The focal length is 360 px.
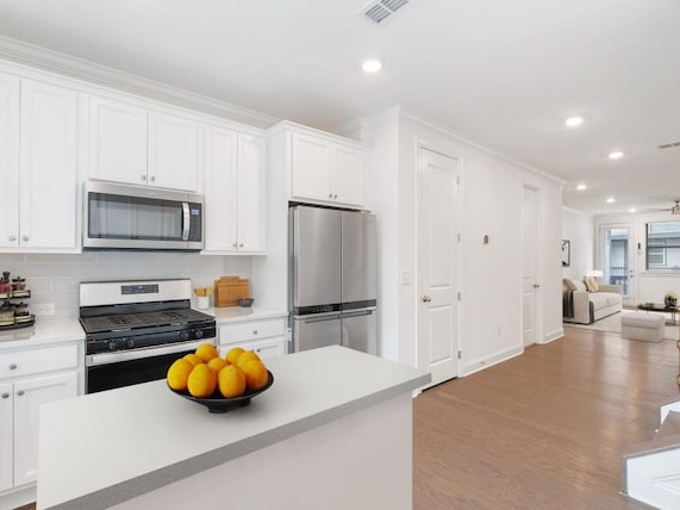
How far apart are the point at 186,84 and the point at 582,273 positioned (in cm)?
1121

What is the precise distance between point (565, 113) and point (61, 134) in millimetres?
4122

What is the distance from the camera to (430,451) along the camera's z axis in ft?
8.53

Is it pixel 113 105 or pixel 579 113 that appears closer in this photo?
pixel 113 105

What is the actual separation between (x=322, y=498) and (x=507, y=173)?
491cm

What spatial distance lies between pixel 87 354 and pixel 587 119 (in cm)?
463

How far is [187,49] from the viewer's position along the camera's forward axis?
2.36 m

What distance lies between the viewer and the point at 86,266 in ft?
8.27

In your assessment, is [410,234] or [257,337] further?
[410,234]

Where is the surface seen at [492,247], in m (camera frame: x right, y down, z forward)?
(1.93, -0.10, 4.72)

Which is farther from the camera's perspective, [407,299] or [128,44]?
[407,299]

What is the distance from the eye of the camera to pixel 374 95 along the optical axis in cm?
309

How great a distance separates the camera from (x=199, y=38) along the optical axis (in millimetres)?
2255

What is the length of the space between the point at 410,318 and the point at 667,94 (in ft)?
9.41

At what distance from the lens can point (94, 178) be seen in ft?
7.44

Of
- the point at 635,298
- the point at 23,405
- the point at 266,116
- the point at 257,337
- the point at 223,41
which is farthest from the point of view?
the point at 635,298

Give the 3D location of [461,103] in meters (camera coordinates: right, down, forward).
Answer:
(1.07, -1.34, 3.27)

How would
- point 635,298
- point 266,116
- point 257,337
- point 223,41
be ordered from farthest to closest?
1. point 635,298
2. point 266,116
3. point 257,337
4. point 223,41

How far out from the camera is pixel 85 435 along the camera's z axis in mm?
863

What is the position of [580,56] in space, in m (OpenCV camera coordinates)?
(1.63, -1.35, 2.55)

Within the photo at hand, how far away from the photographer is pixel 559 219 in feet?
20.7

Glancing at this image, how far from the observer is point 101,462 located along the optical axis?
2.48 ft

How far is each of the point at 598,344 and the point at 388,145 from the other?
487 centimetres
